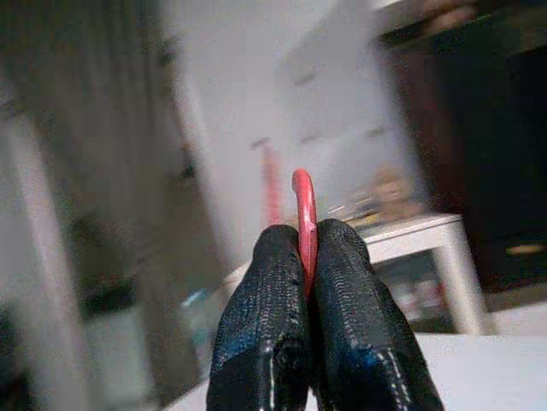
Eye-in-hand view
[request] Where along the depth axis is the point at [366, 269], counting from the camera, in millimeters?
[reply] The camera sees the point at [366, 269] at a depth of 74 mm.
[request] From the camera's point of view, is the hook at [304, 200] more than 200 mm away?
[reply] No
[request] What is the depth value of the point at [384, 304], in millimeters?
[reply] The camera sees the point at [384, 304] at a depth of 62 mm.
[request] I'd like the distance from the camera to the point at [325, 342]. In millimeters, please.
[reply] In this image, the depth of the point at [325, 342] is roughly 63 mm.
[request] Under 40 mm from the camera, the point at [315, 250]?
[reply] No
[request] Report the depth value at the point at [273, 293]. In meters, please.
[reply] In camera coordinates, the point at [273, 293] has a depth of 0.06 m.
